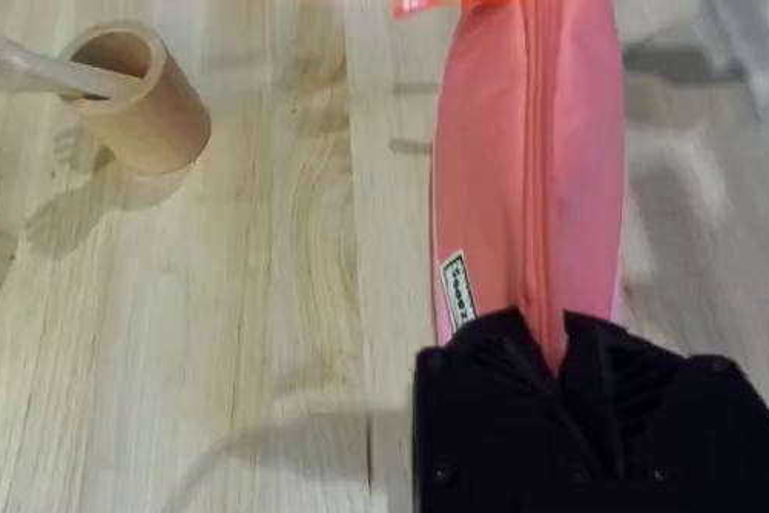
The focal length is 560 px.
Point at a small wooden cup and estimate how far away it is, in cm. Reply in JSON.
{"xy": [151, 125], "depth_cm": 28.9}
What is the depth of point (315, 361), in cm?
27.7
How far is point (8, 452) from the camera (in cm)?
27.3
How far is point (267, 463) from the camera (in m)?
0.261
